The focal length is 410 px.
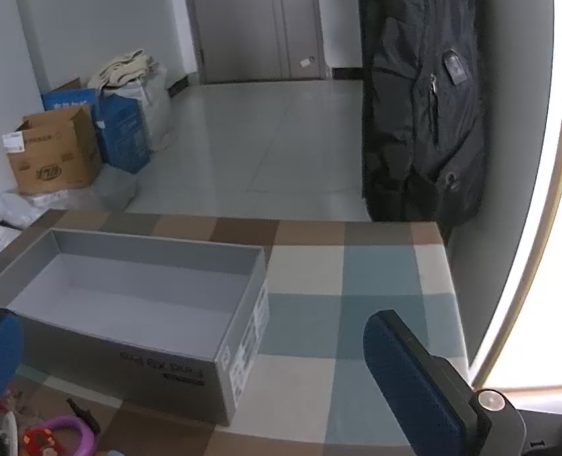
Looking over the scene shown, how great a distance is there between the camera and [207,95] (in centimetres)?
232.2

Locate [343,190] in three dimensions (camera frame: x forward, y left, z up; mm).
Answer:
(1289, -201, 117)

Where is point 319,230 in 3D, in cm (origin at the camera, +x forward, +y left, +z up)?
(38.2, -3.6, -0.3)

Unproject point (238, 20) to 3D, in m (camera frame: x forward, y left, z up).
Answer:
(2.291, 0.222, 1.277)

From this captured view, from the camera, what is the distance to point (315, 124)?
1789mm

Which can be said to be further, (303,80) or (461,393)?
(303,80)

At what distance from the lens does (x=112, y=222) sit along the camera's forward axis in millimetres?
415

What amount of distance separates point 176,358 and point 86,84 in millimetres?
1661

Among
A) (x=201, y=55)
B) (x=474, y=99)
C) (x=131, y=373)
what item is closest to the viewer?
(x=131, y=373)

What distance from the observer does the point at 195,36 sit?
7.804 feet

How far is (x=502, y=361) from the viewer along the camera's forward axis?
47.6cm

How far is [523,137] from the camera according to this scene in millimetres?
359

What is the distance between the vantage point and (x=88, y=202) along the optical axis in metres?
1.103

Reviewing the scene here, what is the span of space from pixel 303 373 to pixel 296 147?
1.404m

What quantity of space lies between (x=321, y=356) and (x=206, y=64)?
2.555 meters

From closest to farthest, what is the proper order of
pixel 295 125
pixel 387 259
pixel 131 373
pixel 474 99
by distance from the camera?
1. pixel 131 373
2. pixel 387 259
3. pixel 474 99
4. pixel 295 125

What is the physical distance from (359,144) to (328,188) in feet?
1.240

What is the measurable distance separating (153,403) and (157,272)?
103 millimetres

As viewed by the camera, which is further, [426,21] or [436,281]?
[426,21]

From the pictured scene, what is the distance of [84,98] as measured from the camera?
1218mm

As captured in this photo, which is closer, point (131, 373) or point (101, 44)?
point (131, 373)

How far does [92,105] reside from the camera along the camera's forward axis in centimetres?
121.2

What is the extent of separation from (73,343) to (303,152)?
1402mm
